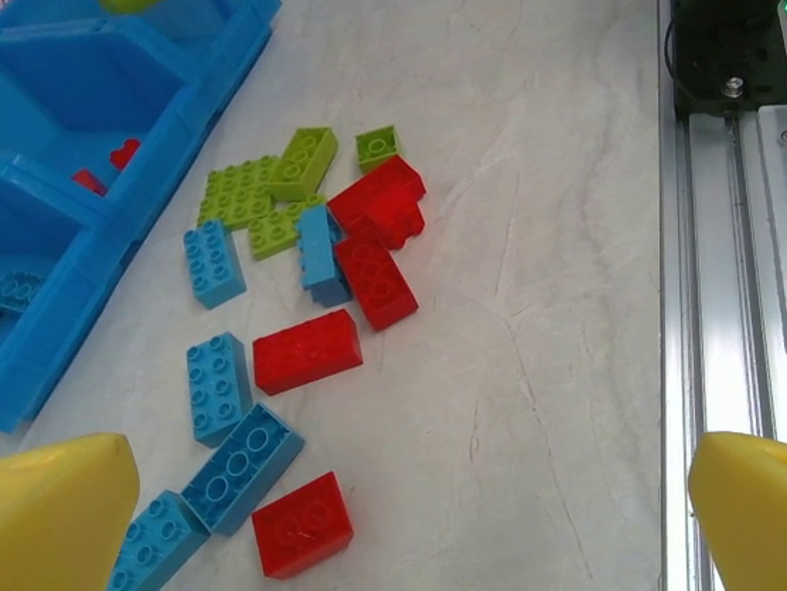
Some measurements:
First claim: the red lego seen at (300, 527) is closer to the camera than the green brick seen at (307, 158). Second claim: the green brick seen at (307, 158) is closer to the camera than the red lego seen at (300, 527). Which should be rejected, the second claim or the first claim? The second claim.
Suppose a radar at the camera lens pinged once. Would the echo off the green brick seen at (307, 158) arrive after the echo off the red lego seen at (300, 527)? Yes.
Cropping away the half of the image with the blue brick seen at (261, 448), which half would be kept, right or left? Right.
